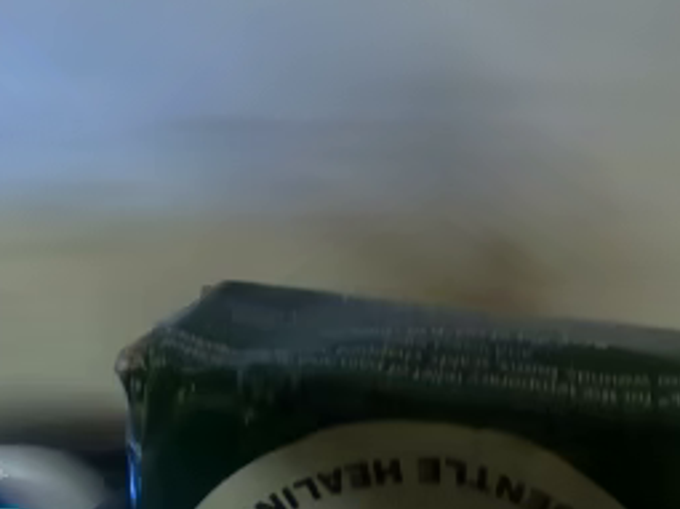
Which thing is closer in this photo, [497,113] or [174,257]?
[497,113]

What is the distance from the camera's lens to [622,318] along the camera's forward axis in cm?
20.6

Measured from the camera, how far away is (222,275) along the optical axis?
194 mm

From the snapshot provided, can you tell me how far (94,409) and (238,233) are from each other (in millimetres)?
76

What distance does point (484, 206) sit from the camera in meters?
0.179

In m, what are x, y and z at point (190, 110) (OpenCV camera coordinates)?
(-0.026, -0.026, 0.161)

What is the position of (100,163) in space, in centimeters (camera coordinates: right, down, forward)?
(-4.5, -1.7, 17.1)

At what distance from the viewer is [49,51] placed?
0.498ft

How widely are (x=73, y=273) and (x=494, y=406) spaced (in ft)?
0.468

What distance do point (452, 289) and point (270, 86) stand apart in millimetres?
67

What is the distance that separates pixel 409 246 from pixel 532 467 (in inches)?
4.77

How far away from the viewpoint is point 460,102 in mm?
159

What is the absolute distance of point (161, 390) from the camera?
7.7cm

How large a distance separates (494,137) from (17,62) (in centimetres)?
8.6

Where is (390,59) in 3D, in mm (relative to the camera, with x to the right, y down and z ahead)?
(9, -34, 152)

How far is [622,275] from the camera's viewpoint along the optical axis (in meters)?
0.195

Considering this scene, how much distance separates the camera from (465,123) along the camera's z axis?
0.163 metres

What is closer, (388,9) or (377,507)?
(377,507)

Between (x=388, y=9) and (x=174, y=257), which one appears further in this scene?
(x=174, y=257)

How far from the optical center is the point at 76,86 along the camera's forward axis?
6.19 inches

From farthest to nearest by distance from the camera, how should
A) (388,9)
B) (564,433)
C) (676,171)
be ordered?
(676,171) → (388,9) → (564,433)

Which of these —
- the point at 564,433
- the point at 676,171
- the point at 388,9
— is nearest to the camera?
the point at 564,433

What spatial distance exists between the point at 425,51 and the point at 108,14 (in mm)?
53
